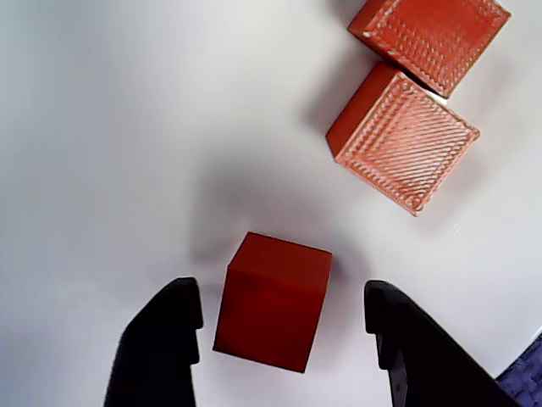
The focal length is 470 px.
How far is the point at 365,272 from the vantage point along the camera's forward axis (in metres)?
0.124

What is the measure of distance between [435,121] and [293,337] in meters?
0.057

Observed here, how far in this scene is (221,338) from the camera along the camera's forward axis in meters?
0.102

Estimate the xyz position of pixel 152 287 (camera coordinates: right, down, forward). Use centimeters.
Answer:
(-4.2, 2.4, 12.0)

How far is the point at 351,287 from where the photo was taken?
12.5 centimetres

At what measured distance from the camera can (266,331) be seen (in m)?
0.101

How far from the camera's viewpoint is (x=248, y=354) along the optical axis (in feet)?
0.333

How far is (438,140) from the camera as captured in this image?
0.315 ft

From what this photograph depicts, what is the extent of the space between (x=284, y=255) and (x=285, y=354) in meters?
0.024

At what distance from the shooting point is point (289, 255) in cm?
11.3

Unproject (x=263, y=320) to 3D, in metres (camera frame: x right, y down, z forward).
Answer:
(-0.009, 0.027, 0.101)

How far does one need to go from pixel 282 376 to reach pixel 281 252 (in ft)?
0.146

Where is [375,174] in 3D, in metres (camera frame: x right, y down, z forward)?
(0.015, -0.006, 0.097)

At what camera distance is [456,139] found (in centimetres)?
9.6

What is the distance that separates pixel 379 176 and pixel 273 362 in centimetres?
4.8

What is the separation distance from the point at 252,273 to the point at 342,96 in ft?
0.155

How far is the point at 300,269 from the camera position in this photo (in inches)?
4.23

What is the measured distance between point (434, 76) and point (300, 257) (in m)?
0.053
